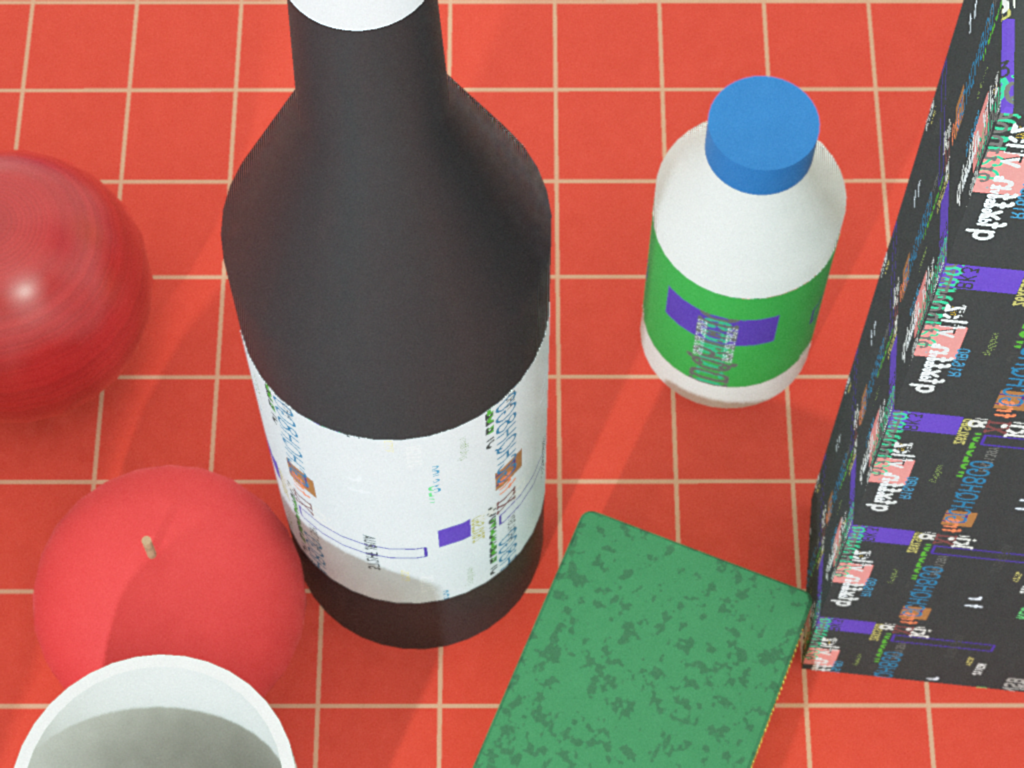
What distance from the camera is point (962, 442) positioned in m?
0.503

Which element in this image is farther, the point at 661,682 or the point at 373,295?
the point at 661,682

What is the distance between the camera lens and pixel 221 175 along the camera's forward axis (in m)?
0.729

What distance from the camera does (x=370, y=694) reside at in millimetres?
651

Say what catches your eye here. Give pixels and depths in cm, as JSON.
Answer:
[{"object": "bottle", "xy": [741, 246], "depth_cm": 61.0}]

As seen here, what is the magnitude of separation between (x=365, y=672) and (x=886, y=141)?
0.818 feet

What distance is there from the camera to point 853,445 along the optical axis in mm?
570

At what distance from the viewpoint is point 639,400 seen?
0.693 meters

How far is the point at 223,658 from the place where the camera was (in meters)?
0.596

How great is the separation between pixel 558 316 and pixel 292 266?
236 mm

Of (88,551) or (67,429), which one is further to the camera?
(67,429)

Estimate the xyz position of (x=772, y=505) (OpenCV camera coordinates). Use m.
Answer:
(0.080, 0.037, 0.677)

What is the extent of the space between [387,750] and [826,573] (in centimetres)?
13.9

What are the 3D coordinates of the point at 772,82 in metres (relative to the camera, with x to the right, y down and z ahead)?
(0.071, -0.082, 0.599)

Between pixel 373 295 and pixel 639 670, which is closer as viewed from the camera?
pixel 373 295

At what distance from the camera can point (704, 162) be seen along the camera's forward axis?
0.607 meters

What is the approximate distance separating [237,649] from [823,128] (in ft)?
0.903

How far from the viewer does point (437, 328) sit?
1.590 ft
